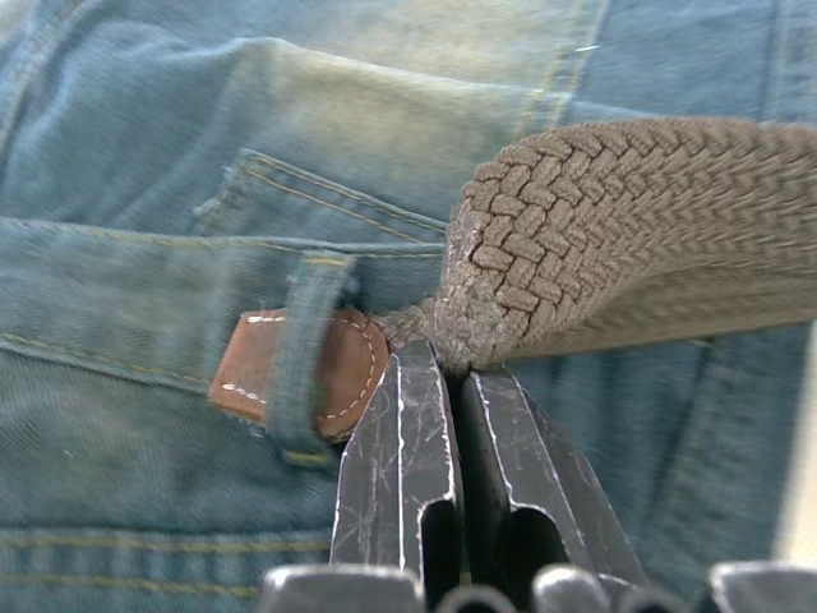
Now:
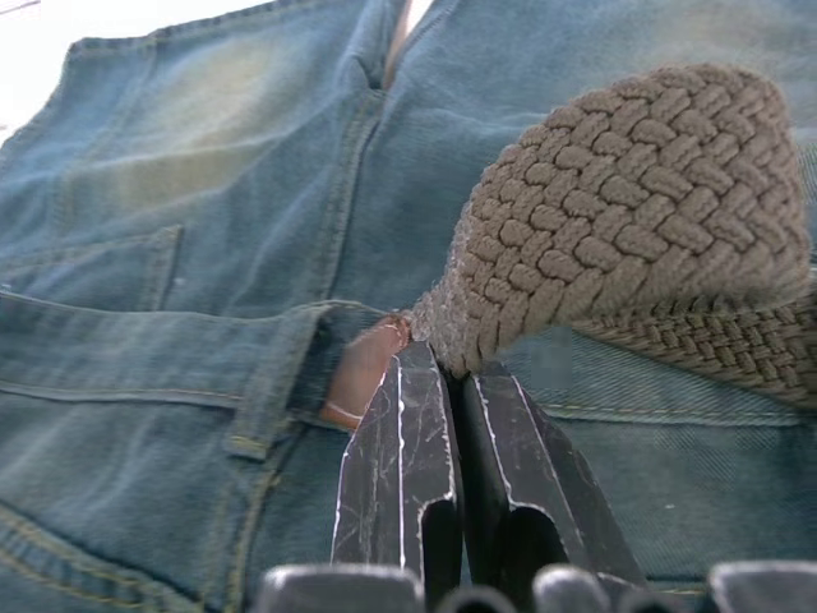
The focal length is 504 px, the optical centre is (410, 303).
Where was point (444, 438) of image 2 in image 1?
on the gripper
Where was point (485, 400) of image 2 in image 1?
on the gripper
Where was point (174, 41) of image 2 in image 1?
out of view
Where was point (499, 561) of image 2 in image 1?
on the gripper
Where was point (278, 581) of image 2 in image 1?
on the gripper
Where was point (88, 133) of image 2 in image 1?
out of view
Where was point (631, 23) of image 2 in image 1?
out of view
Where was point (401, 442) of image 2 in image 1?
on the gripper
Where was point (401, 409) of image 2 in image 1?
on the gripper
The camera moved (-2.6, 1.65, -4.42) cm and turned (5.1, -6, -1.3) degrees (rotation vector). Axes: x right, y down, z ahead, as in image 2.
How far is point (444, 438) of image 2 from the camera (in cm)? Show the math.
In image 1: it moves with the camera, so can't triangulate
Depth by eye ≈ 6.6 cm
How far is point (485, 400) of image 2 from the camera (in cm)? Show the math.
In image 1: it moves with the camera, so can't triangulate
Depth by eye ≈ 7.3 cm
